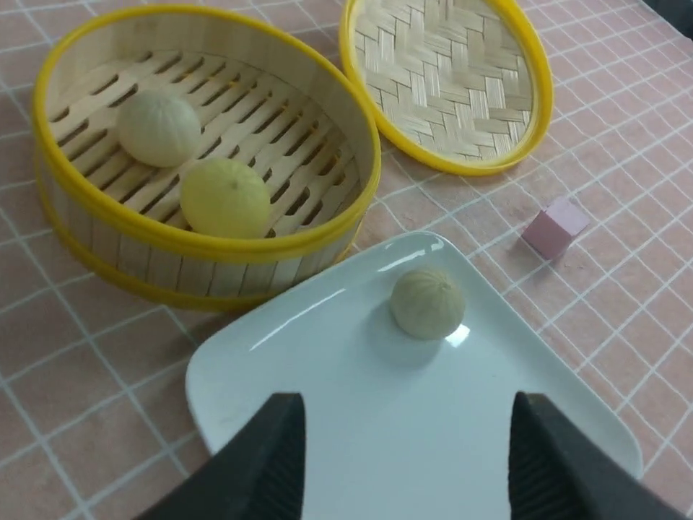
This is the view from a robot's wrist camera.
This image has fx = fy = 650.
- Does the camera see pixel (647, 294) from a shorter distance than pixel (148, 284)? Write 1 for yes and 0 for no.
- 0
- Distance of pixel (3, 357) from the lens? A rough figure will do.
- 36 centimetres.
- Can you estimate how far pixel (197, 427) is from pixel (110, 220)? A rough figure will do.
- 12 centimetres.
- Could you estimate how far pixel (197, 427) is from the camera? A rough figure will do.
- 35 centimetres.
